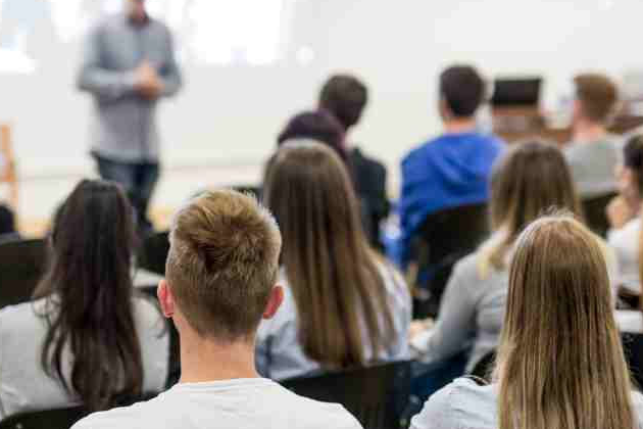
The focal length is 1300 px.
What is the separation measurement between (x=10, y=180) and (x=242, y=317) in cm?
660

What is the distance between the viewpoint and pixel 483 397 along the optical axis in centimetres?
214

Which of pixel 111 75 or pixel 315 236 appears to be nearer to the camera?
pixel 315 236

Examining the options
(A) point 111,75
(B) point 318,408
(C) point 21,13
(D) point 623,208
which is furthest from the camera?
(C) point 21,13

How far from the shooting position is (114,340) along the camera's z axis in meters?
2.79

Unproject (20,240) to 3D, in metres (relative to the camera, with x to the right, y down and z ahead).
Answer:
(-1.04, 0.09, 4.52)

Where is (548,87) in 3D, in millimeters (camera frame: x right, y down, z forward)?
(1759, -984, 10054)

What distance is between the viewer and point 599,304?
2.12 meters

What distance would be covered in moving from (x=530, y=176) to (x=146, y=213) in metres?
3.40

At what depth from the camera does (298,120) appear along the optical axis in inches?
181

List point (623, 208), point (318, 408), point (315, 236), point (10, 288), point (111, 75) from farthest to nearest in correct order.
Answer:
point (111, 75) > point (10, 288) > point (623, 208) > point (315, 236) > point (318, 408)

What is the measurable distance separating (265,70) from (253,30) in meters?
0.30

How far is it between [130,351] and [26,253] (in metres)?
1.79

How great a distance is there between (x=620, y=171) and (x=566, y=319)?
5.54ft

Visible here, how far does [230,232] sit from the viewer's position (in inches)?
75.8

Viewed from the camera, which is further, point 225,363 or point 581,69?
point 581,69

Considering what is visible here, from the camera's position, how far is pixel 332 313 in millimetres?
3073

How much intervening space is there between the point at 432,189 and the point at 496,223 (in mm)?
1563

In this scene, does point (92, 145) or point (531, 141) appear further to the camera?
point (92, 145)

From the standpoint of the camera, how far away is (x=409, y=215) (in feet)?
17.0

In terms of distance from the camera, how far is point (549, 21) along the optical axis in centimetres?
997

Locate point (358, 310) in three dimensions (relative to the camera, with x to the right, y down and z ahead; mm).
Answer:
(89, 228, 3110)

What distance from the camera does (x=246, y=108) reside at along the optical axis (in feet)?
30.0
